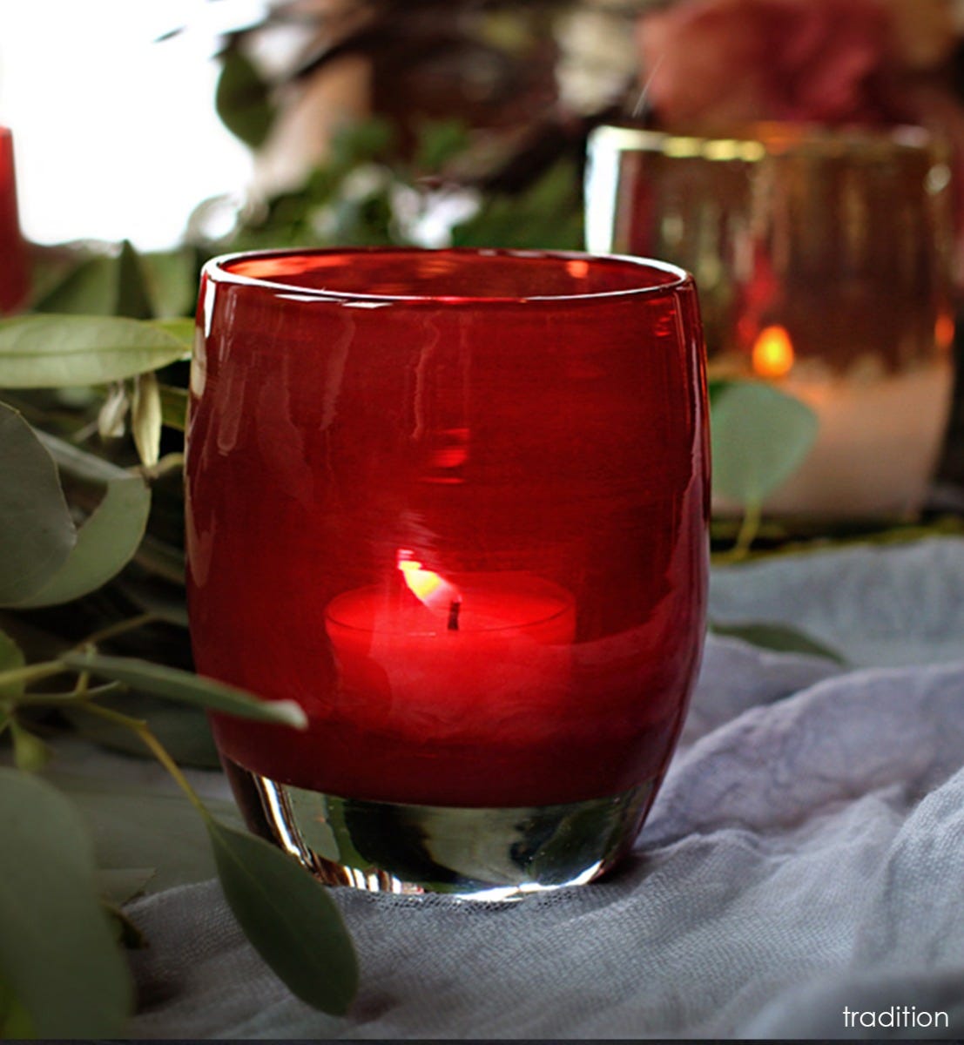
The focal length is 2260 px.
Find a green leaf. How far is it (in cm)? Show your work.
Pixel: (186, 689)
Opposite edges: (61, 657), (306, 720)
Apparent span = sqrt((306 - 61)^2 + (720 - 657)^2) = 253 px
Actual span: about 3.2 cm
Distance from the camera = focal length * actual span / apparent span = 2260 * 3.2 / 253 = 28.6 cm
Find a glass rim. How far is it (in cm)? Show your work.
Pixel: (452, 300)
Opposite edges: (201, 271), (690, 279)
Apparent span = sqrt((690 - 201)^2 + (279 - 271)^2) = 489 px
Actual span: about 7.4 cm
Distance from the camera = focal length * actual span / apparent span = 2260 * 7.4 / 489 = 34.2 cm
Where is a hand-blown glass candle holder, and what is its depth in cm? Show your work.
Pixel: (448, 553)
Opposite edges: (433, 255), (464, 893)
Apparent span = sqrt((464 - 433)^2 + (893 - 255)^2) = 639 px
Actual span: about 9.6 cm
Distance from the camera = focal length * actual span / apparent span = 2260 * 9.6 / 639 = 34.0 cm
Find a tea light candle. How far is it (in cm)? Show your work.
Pixel: (451, 649)
Opposite edges: (336, 657), (572, 638)
Apparent span = sqrt((572 - 336)^2 + (657 - 638)^2) = 237 px
Actual span: about 3.5 cm
Distance from the camera = focal length * actual span / apparent span = 2260 * 3.5 / 237 = 33.4 cm
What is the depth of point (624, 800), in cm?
36.0
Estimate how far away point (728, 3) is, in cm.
64.5
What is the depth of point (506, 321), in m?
0.33
